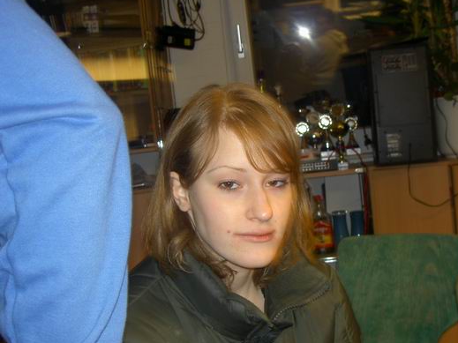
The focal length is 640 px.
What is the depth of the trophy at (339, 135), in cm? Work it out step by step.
Edge pixels: (339, 120), (339, 168)
True span ≈ 20.5 cm
Apparent span = 168 - 120 = 48 px
Depth = focal length * true span / apparent span = 640 * 20.5 / 48 = 273.3 cm
